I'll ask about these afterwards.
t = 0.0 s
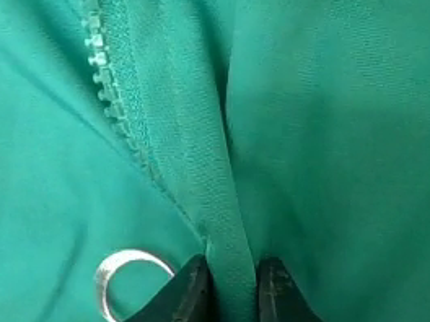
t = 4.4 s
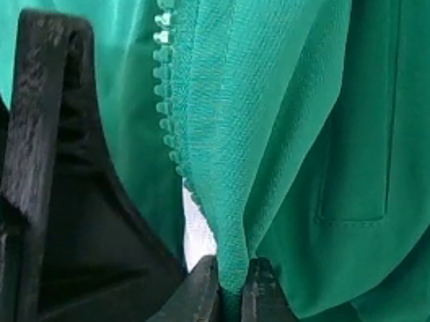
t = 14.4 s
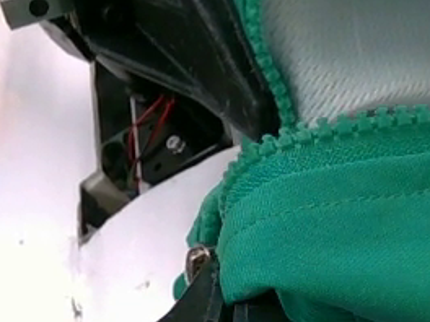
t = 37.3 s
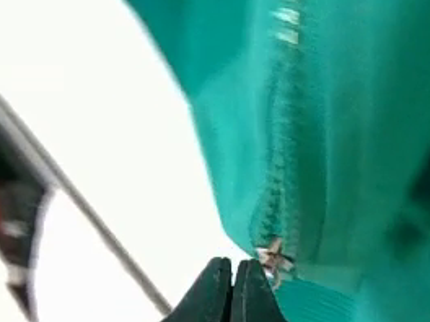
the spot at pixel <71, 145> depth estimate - 376 mm
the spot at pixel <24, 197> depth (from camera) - 432 mm
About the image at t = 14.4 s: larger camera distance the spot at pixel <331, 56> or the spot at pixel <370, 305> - The spot at pixel <331, 56>
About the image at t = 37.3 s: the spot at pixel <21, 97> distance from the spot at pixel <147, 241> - 144 mm
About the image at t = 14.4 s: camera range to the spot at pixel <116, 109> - 525 mm
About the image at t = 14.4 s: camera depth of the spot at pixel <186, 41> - 163 mm
